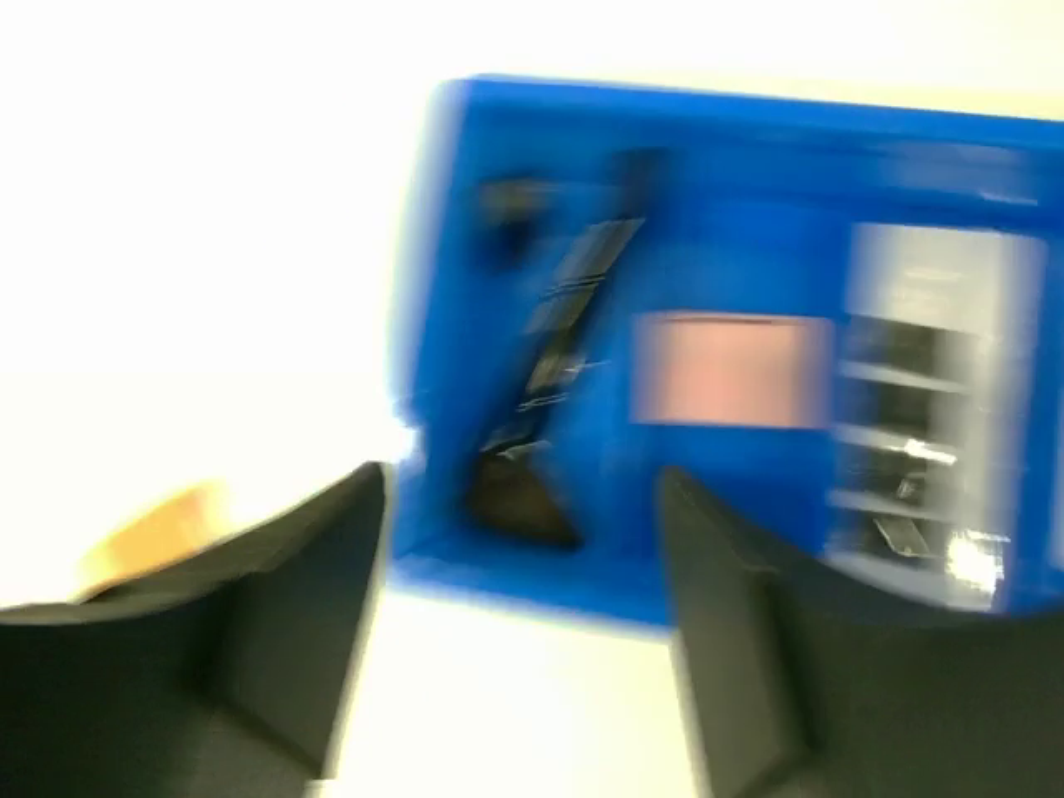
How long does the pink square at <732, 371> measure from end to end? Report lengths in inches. About 3.5 in
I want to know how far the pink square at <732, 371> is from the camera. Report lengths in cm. About 30.8 cm
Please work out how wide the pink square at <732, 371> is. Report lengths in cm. About 5.4 cm
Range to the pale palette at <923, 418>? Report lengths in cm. About 29.3 cm
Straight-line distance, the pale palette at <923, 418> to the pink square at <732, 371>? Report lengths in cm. About 8.7 cm
